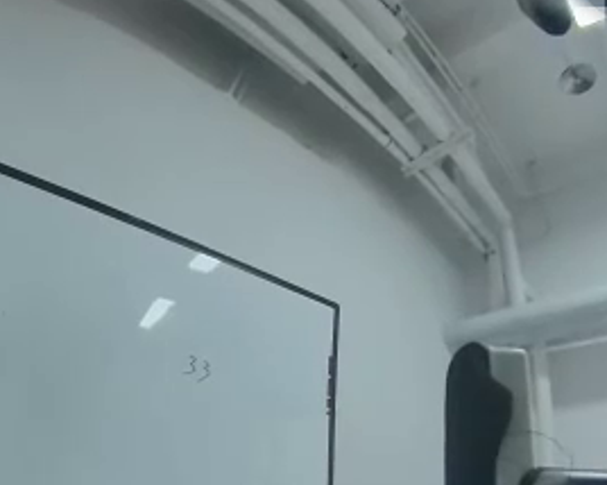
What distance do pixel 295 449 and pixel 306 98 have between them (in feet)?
6.14

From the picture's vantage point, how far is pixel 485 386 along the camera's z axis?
0.14 m

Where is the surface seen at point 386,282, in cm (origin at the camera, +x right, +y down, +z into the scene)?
(45.1, 20.9, 185.7)

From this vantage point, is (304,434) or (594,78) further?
(594,78)

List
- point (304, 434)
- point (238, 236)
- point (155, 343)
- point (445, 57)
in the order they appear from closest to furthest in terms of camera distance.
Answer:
point (155, 343) < point (304, 434) < point (238, 236) < point (445, 57)

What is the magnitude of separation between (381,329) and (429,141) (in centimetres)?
111.2

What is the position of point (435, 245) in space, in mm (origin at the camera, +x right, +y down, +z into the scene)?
(973, -7, 2459)

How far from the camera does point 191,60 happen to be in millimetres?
1582

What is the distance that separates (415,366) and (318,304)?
1.01m

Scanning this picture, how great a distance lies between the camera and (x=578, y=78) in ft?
4.93

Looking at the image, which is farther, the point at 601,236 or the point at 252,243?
the point at 601,236

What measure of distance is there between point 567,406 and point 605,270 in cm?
97.5

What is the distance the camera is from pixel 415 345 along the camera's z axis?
5.904 ft

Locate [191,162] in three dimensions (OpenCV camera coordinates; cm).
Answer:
(-42.2, -30.9, 135.8)

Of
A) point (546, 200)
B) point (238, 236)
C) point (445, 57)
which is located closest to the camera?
point (238, 236)

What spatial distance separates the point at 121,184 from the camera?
113.8 cm

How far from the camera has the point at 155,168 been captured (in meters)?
1.24

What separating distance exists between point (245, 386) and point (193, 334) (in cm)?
17.3

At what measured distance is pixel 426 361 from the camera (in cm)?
181.4

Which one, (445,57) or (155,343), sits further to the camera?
(445,57)

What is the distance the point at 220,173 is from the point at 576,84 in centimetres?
185.0

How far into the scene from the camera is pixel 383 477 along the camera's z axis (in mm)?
1252

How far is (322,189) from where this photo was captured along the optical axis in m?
1.81
